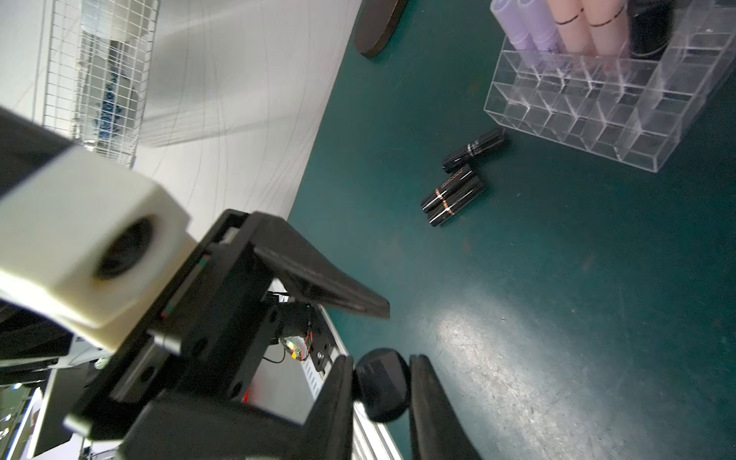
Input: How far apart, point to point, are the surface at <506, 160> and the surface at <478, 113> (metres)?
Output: about 0.074 metres
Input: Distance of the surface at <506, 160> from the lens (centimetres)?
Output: about 28.8 centimetres
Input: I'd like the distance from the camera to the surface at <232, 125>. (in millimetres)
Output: about 575 millimetres
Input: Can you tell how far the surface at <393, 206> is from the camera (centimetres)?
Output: about 41.1 centimetres
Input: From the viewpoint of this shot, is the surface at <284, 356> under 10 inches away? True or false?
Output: false
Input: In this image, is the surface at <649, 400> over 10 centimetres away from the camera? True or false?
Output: true
